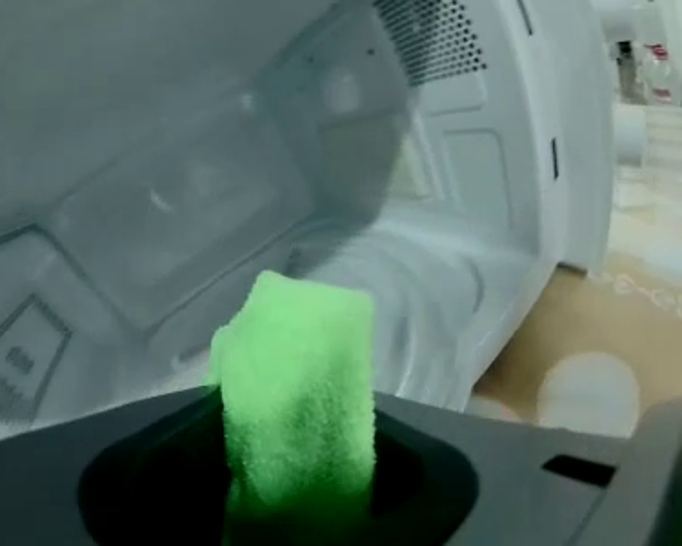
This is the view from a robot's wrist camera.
Query: Where along the depth axis is the surface at (208, 201), counting from the camera in mm?
Result: 268 millimeters
Query: Please determine whether the surface at (484, 108) is closer to the camera than the pale ribbed plate at pixel (439, 284).
Result: Yes
Query: Tell me: the surface at (220, 124) or the surface at (437, 150), which is nearer the camera?
Result: The surface at (437, 150)
Query: what's the real distance the pale ribbed plate at pixel (439, 284) to the surface at (379, 261)
Use mm.
Result: 54 millimeters
Query: Could you tell me how far apart the surface at (437, 150) and the surface at (220, 124) really are in mm?
Result: 224 millimeters
Query: dist the surface at (484, 108) to the surface at (188, 326) in mm?
Result: 286 millimeters
Query: Depth to the surface at (188, 326), please. Use mm.
Result: 240 millimeters
Query: For the log: distance between the surface at (208, 201) and the surface at (24, 319) in mm?
Result: 211 millimeters
